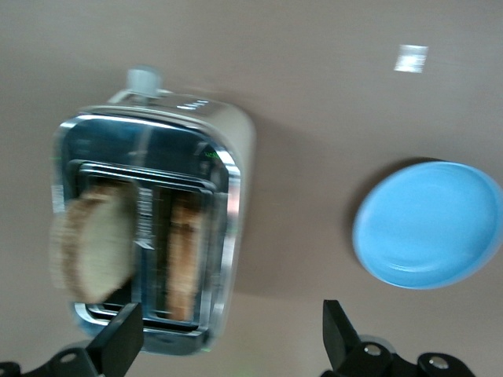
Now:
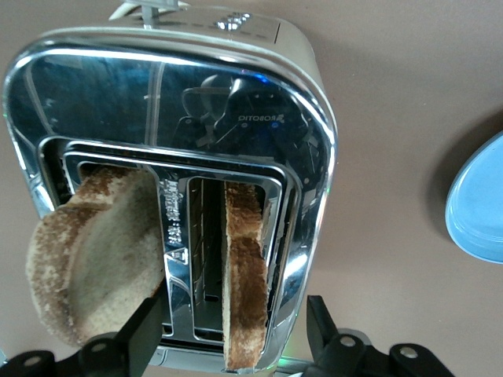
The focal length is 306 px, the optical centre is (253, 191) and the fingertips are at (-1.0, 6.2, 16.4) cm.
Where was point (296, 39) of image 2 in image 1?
[234, 117]
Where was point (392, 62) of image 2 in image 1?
[309, 134]
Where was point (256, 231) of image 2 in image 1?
[191, 221]
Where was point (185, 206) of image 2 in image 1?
[153, 206]
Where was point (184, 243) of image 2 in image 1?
[150, 231]
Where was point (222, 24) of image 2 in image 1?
[180, 106]
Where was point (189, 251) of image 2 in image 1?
[153, 237]
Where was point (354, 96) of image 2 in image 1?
[286, 156]
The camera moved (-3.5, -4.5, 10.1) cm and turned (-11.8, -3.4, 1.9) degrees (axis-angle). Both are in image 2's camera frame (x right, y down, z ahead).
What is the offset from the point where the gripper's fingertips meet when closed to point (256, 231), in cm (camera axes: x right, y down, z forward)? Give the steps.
Same point in image 1: (191, 221)
Lens distortion: small
Without the rotation = (191, 221) rotated by (11.8, 3.4, -1.9) degrees = (210, 159)
Disparity in y = 159 − 231 = -72 px
Pixels from centre = 159 − 191 = -32 px
Depth = (focal length × move down − pixels from centre × move ahead) / disparity = (306 × (-4.5) − (-32) × 10.1) / (-72) = (-1377 − (-323.2)) / (-72) = -1053.8 / (-72) = 14.6 cm
Right of the camera = (x − centre x) × depth / focal length = (256 − 253) × 14.6 / 306 = 0.1 cm
Down from the camera = (y − centre y) × depth / focal length = (231 − 191) × 14.6 / 306 = 1.9 cm
Offset = (right, down, depth) − fingertips = (0.1, 1.9, 14.6) − (-1.0, 6.2, 16.4) = (1.1, -4.3, -1.8) cm
Between the fingers? no
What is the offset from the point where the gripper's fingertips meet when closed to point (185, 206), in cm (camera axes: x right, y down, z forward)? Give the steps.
Same point in image 1: (153, 206)
Lens distortion: small
Without the rotation = (153, 206) rotated by (11.8, 3.4, -1.9) degrees = (171, 146)
Disparity in y = 146 − 206 = -60 px
Pixels from centre = 146 − 191 = -45 px
Depth = (focal length × move down − pixels from centre × move ahead) / disparity = (306 × (-4.5) − (-45) × 10.1) / (-60) = (-1377 − (-454.5)) / (-60) = -922.5 / (-60) = 15.4 cm
Right of the camera = (x − centre x) × depth / focal length = (185 − 253) × 15.4 / 306 = -3.4 cm
Down from the camera = (y − centre y) × depth / focal length = (206 − 191) × 15.4 / 306 = 0.8 cm
Offset = (right, down, depth) − fingertips = (-3.4, 0.8, 15.4) − (-1.0, 6.2, 16.4) = (-2.4, -5.4, -1.0) cm
Between the fingers? no
